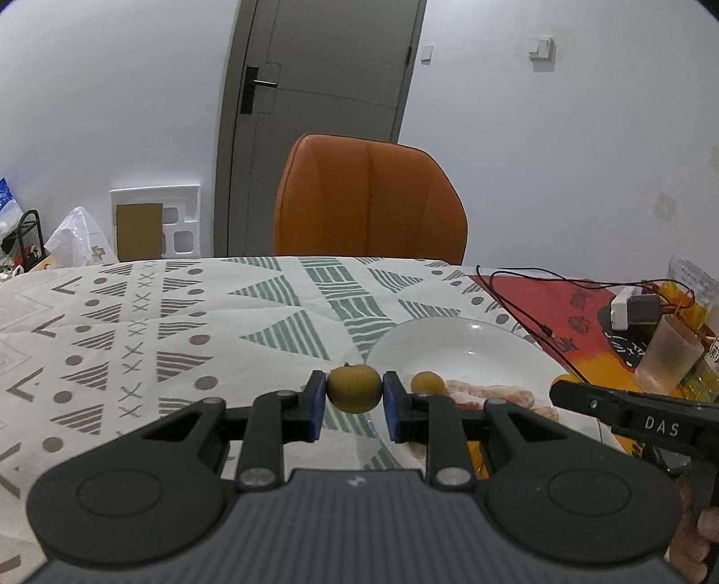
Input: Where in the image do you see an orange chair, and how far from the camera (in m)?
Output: x=369, y=198, 0.726 m
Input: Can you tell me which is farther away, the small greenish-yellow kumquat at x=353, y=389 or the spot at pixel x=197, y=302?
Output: the spot at pixel x=197, y=302
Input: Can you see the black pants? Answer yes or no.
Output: no
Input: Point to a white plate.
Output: x=454, y=342
